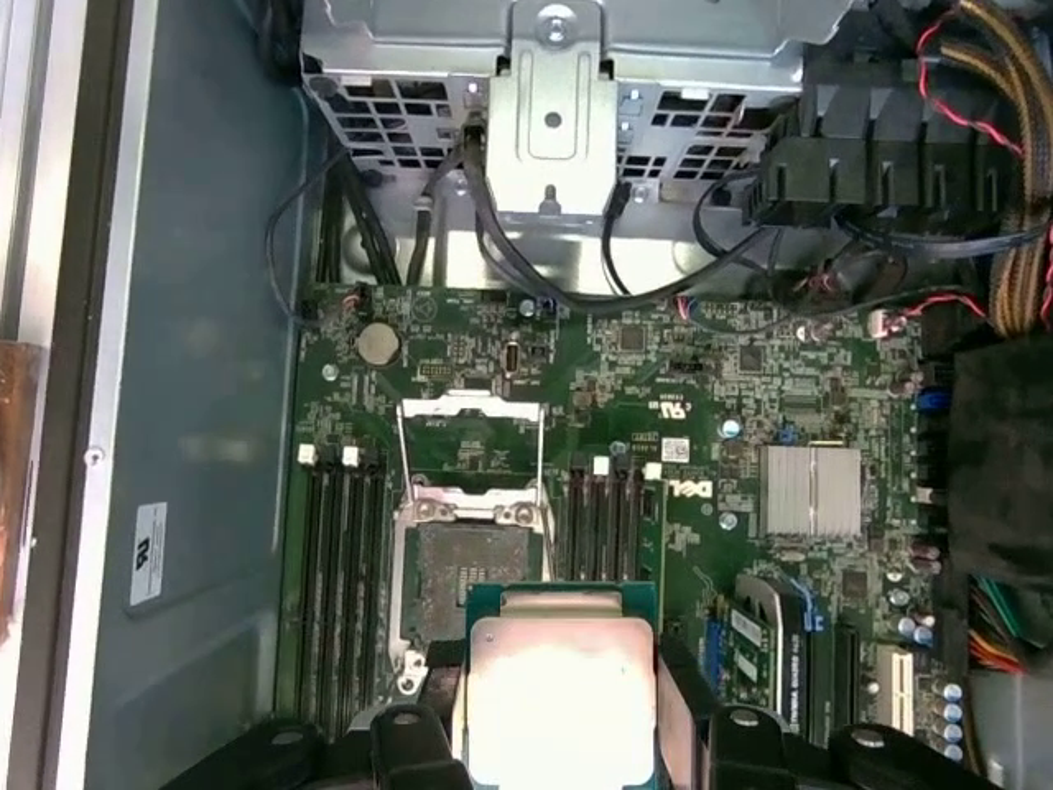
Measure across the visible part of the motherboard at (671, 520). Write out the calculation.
True size ≈ 30.2 cm
Endpoints: (286, 508), (918, 528)
Size in pixels = √((918 − 286)² + (528 − 508)²) = 632 px
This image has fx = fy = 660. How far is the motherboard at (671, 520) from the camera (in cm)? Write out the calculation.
Depth = focal length × true size ÷ size in pixels = 660 × 30.2 ÷ 632 = 31.5 cm
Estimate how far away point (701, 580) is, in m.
0.308
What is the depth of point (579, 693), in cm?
14.5
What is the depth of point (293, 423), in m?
0.316
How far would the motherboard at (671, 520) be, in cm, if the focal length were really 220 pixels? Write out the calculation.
Depth = focal length × true size ÷ size in pixels = 220 × 30.2 ÷ 632 = 10.5 cm
